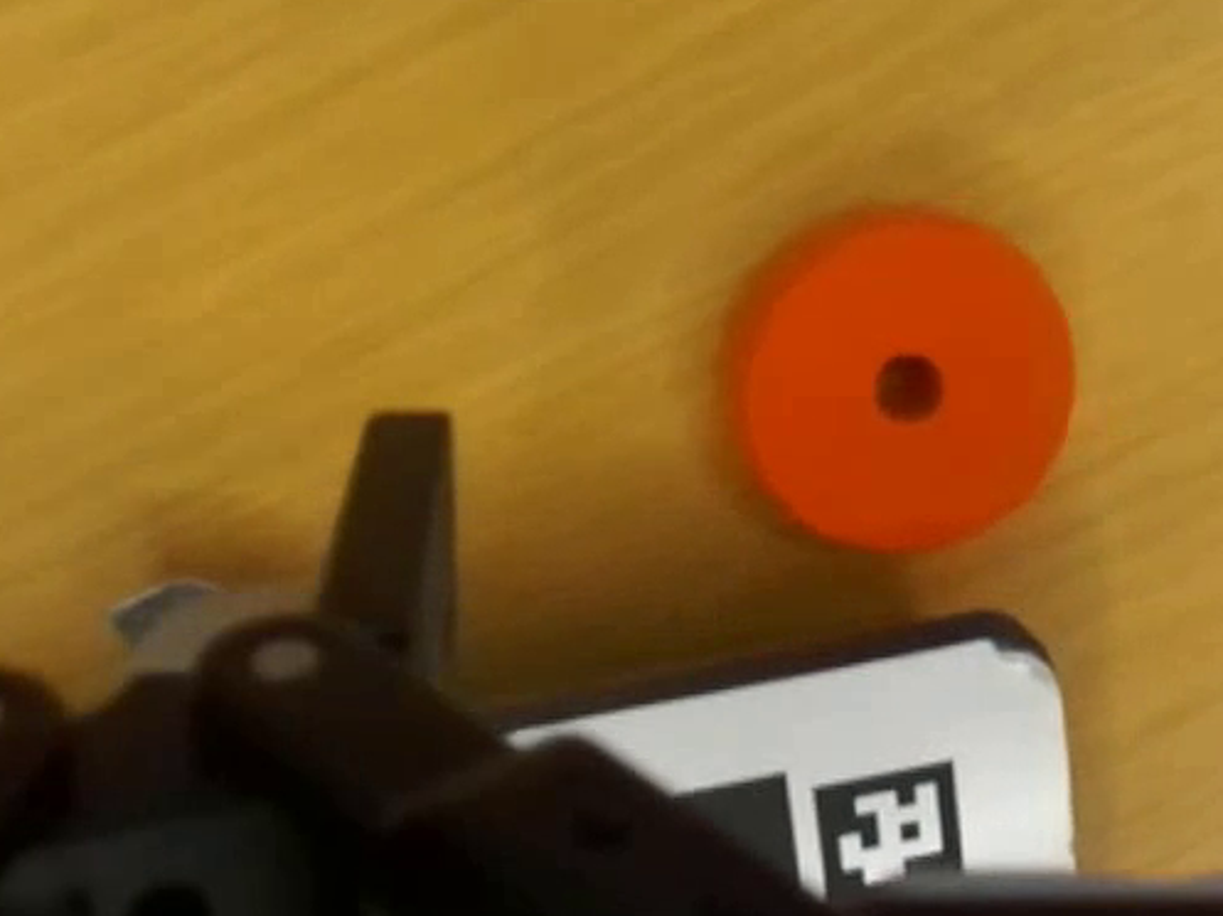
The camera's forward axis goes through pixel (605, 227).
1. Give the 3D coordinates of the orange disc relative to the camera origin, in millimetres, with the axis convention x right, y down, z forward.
32, 13, 189
